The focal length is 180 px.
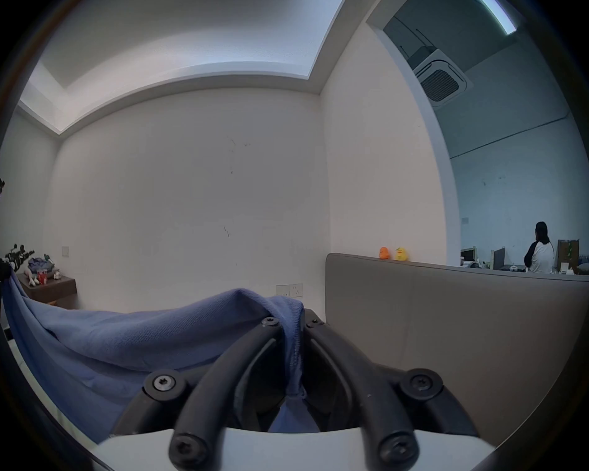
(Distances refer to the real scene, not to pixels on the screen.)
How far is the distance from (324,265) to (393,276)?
2.150 ft

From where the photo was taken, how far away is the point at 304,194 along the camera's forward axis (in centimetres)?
115.9

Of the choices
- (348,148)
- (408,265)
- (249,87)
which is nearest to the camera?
(408,265)

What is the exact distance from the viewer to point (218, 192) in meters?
1.051

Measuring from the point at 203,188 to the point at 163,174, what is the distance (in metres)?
0.345

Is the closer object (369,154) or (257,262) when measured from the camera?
(369,154)

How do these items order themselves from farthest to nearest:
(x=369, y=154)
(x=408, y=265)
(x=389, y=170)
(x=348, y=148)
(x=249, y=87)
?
(x=249, y=87) → (x=348, y=148) → (x=369, y=154) → (x=389, y=170) → (x=408, y=265)

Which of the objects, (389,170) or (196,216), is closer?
(389,170)

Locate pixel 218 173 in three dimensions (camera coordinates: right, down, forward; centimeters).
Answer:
(-50.1, -41.1, 105.5)

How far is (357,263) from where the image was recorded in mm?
760

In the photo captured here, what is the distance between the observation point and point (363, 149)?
765mm

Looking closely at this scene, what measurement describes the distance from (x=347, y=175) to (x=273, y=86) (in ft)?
3.454

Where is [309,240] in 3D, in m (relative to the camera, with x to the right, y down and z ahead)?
(0.098, 0.031, 1.150)

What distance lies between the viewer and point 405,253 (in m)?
0.525

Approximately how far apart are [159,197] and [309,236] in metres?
1.071

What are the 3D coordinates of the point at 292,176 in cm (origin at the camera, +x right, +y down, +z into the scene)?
(-1.6, -39.8, 115.0)

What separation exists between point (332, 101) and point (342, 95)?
0.168 metres

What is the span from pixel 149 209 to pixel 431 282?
4.930 feet

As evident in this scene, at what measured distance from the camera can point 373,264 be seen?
63.8 centimetres

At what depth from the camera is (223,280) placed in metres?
1.032

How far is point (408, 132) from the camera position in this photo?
0.474 m

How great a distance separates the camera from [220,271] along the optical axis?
103.0cm

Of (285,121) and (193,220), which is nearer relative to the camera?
(193,220)
